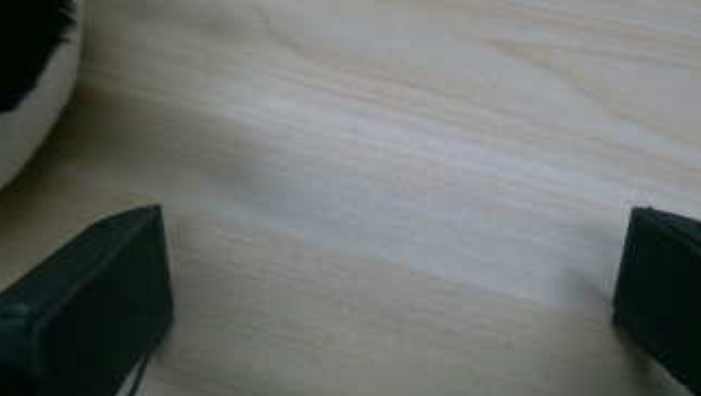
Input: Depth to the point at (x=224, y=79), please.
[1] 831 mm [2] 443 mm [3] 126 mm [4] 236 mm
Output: 3
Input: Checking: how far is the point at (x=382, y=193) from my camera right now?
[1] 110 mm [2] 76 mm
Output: 1
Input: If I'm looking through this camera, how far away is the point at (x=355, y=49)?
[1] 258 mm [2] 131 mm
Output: 2
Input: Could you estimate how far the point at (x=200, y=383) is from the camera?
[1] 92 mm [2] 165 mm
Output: 1
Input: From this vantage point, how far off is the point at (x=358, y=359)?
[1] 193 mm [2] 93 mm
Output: 2
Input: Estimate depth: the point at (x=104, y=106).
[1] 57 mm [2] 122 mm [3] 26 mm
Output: 2
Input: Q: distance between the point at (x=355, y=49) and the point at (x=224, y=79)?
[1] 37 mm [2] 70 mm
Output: 1
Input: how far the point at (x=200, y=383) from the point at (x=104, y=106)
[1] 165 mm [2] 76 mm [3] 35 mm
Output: 2
